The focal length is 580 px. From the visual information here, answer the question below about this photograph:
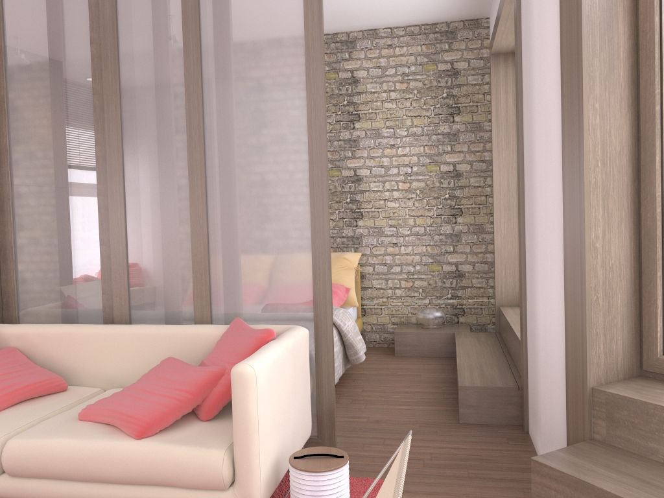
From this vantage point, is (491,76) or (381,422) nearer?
(381,422)

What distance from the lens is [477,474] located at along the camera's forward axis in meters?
2.86

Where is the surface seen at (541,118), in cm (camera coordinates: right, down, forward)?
(103, -64, 282)

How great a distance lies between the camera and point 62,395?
294 centimetres

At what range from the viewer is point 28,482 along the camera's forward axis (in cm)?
233

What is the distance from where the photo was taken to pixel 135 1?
332 centimetres

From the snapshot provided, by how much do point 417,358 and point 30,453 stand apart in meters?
3.69

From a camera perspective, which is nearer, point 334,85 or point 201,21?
point 201,21

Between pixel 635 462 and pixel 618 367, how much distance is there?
48 centimetres

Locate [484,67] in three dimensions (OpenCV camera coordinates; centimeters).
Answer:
(149, -178, 562)

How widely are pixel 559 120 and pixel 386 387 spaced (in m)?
2.50

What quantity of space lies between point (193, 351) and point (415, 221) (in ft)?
10.9

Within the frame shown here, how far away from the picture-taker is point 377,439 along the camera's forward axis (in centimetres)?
336

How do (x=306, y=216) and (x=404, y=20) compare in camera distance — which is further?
(x=404, y=20)

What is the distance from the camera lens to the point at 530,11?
2969 millimetres

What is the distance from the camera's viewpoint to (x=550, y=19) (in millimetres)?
2751

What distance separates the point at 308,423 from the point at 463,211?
3.40 m

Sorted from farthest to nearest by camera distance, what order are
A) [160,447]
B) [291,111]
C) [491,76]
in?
[491,76] → [291,111] → [160,447]

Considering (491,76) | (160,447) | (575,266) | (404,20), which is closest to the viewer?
(160,447)

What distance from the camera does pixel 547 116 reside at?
279cm

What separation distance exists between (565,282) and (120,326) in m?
2.30

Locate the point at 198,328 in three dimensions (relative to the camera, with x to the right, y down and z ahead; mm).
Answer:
(-701, 418, 3023)

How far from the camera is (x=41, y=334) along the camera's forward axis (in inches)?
125
